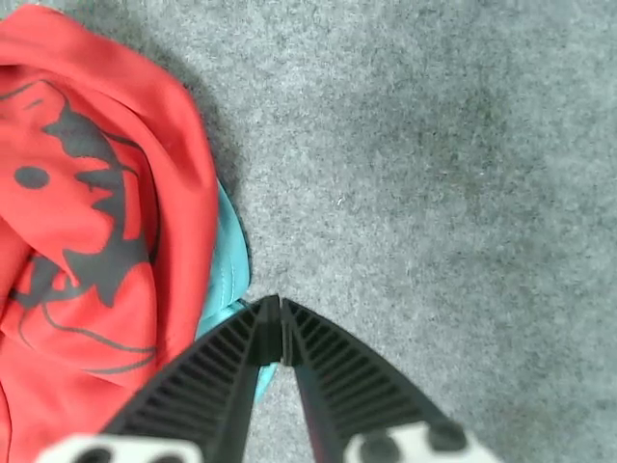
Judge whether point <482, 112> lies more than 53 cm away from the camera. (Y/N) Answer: N
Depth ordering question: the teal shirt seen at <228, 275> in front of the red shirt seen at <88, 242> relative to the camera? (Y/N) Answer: N
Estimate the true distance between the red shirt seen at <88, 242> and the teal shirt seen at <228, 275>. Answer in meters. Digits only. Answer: 0.074
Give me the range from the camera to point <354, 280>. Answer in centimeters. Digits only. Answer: 23.2
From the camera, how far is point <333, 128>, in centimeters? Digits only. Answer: 22.3
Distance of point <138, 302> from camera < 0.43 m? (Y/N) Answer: Y
